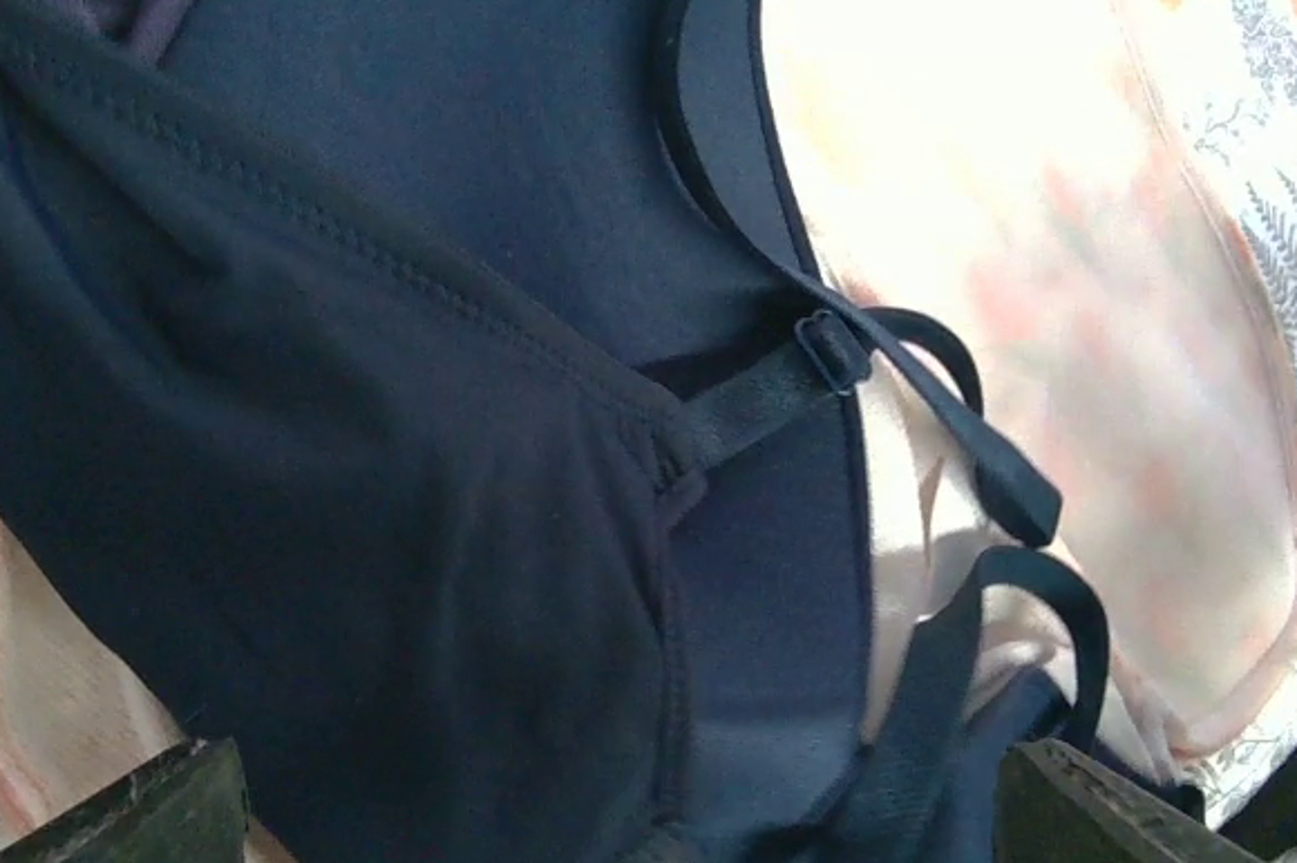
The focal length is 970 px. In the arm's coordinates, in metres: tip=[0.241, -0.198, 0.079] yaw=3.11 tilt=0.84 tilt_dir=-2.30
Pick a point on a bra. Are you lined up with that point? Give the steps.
Bra: pixel (387, 425)
Going straight down, the gripper lands at: (435, 748)
Gap right in the image: about -0.008 m
Gap up in the image: about 0.043 m
Image right, in the arm's axes = (cos(yaw), sin(yaw)) = (cos(3.11), sin(3.11)) = (-1.000, 0.032)
Image up, in the arm's axes = (-sin(yaw), cos(yaw)) = (-0.032, -1.000)
Move = gap right * image right + gap up * image up = -0.008 * (-1.000, 0.032) + 0.043 * (-0.032, -1.000) = (0.007, -0.043) m
Goal = tip + move = (0.241, -0.198) + (0.007, -0.043) = (0.248, -0.241) m
Distance to move = sqrt(0.007^2 + (-0.043)^2) = 0.044 m
Lined up (within 0.02 m)? 0.044 >= 0.02, so no
